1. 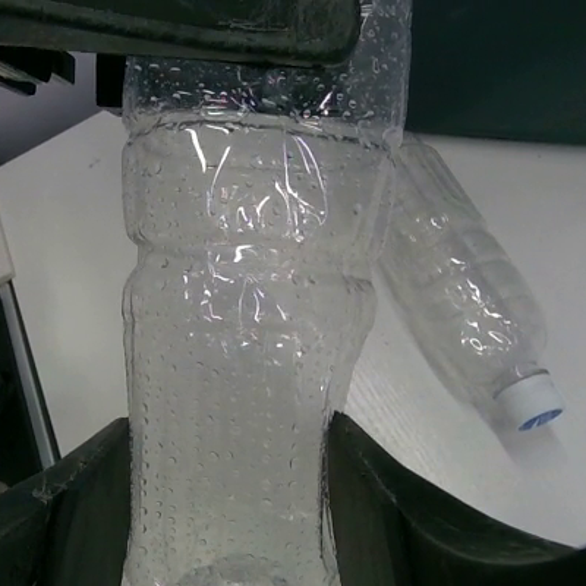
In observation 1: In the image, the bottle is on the right.
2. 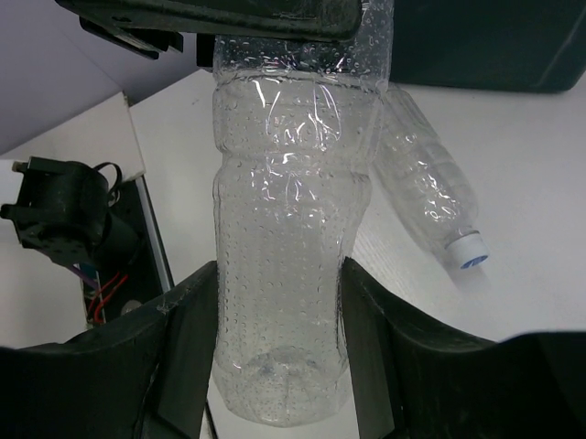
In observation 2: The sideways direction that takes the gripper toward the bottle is right.
